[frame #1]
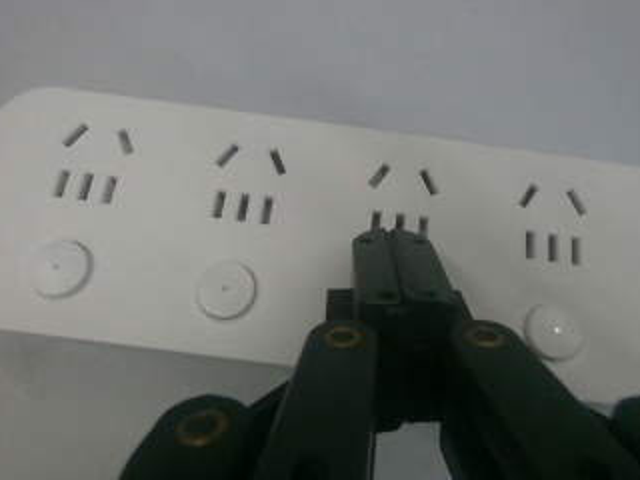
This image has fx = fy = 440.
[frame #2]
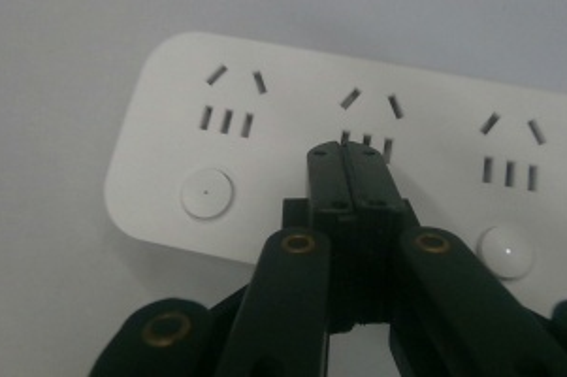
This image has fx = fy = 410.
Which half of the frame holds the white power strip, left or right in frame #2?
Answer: right
